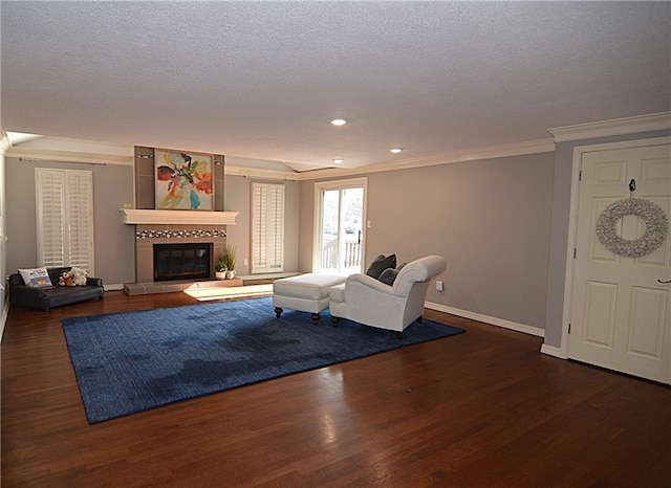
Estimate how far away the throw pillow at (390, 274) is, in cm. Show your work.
Opposite edges: (404, 262), (389, 285)
True size ≈ 33.8 cm
Size in pixels = √((404 − 389)² + (285 − 262)²) = 27 px
Focal length ≈ 410 px
Distance from the camera = focal length × true size / size in pixels = 410 × 33.8 / 27 = 513.3 cm
